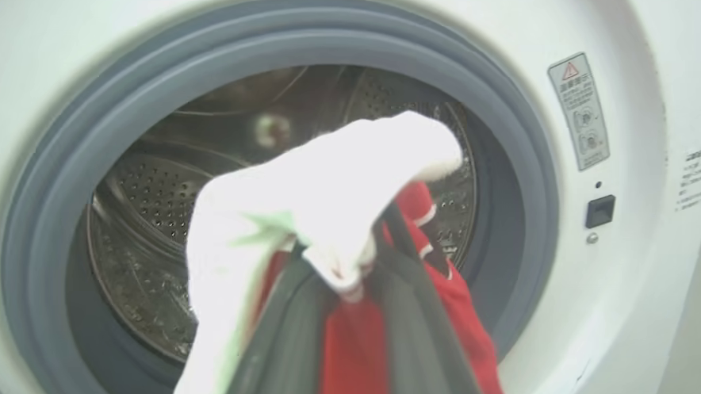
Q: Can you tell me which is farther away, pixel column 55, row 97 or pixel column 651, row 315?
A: pixel column 651, row 315
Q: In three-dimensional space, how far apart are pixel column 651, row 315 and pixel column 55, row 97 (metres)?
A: 0.438m
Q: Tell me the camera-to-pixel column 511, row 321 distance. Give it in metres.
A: 0.303m
